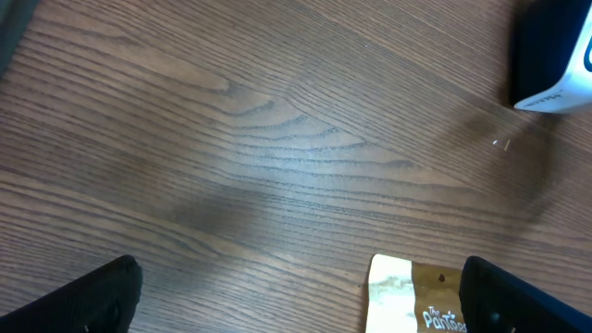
* **sensor-to-spot at (240,101) distance (cm):** 25.4
* **the spot at (281,306) distance from viewpoint (cm):** 26.1
* **point-to-point distance the spot at (281,306)–the spot at (113,102) (cm):** 21.6
* **camera range to the spot at (254,274) (cm):** 25.6
* **nearer to lens (the spot at (290,306) / the spot at (435,27)):** spot at (290,306)
